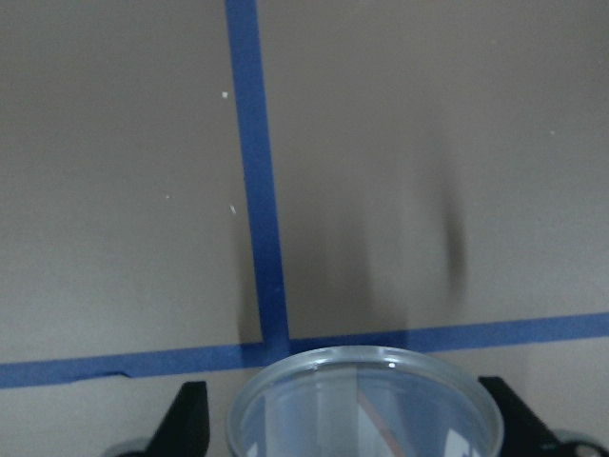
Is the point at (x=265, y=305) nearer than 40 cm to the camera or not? yep
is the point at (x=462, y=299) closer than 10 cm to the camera nope
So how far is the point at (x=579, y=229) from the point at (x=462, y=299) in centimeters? 5.0 cm
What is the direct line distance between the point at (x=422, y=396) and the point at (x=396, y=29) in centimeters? 13.1 cm
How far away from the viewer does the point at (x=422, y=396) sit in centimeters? 16.3 cm
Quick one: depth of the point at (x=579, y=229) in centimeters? 16.4 cm
